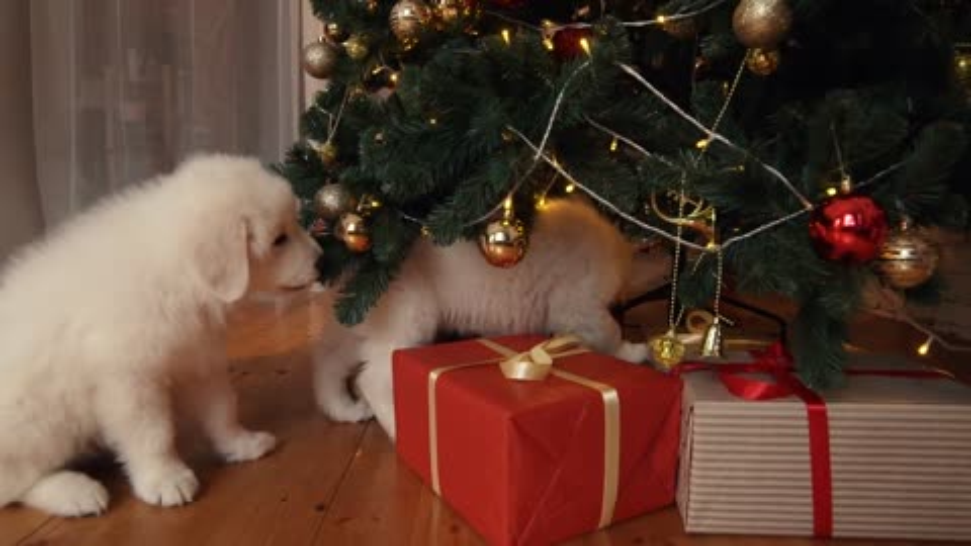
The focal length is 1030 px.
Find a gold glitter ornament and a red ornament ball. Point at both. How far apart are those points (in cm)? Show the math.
Gold glitter ornament: at (907, 257), depth ≈ 107.7 cm
Red ornament ball: at (848, 229), depth ≈ 104.2 cm
Gap in the image plane ≈ 7.9 cm
Depth gap = 107.7 − 104.2 = 3.5 cm
Distance = √(gap in the image plane² + depth gap²) = √(7.9² + 3.5²) = 8.6 cm
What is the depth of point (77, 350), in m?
1.184
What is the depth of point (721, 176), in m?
1.127
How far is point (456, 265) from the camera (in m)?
1.395
